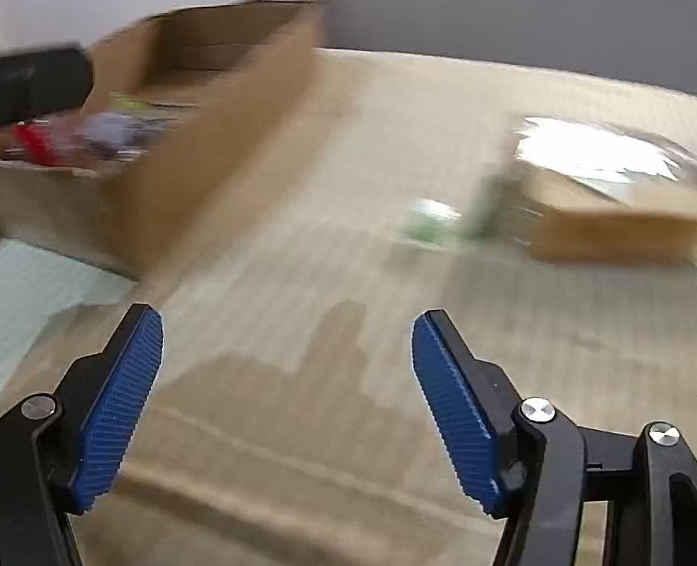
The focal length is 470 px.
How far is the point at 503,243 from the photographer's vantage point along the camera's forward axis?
204 millimetres

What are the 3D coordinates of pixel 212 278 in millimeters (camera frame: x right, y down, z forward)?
(-58, -1, 198)

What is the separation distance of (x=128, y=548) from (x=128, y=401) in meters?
0.067

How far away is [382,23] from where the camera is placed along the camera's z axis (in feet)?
2.406

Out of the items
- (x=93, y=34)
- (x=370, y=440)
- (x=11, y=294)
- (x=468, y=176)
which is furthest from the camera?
(x=93, y=34)

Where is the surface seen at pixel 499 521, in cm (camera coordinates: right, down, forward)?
(4.6, 7.2, 12.3)

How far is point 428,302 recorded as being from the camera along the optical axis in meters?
0.184

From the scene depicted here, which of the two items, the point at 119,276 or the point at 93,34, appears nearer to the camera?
the point at 119,276

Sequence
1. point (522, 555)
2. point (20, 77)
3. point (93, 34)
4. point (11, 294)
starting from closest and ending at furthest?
point (522, 555) → point (20, 77) → point (11, 294) → point (93, 34)

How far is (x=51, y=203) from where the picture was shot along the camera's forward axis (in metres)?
0.183

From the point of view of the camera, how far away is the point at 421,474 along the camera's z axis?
135mm

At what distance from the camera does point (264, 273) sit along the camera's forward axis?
20.0 cm

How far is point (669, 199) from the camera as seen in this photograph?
16.8 cm

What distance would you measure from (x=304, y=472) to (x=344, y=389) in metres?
0.033

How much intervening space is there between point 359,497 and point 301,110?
258mm

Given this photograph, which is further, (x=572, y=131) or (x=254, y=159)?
(x=254, y=159)

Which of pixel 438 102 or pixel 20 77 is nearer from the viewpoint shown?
pixel 20 77

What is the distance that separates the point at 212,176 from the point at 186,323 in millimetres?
85

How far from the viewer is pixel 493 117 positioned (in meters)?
0.287

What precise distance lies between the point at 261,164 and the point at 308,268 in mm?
94

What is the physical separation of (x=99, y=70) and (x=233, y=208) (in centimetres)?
19.4

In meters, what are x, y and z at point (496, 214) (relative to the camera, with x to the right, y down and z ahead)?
(0.072, -0.031, 0.219)

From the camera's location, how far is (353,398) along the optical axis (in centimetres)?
15.6
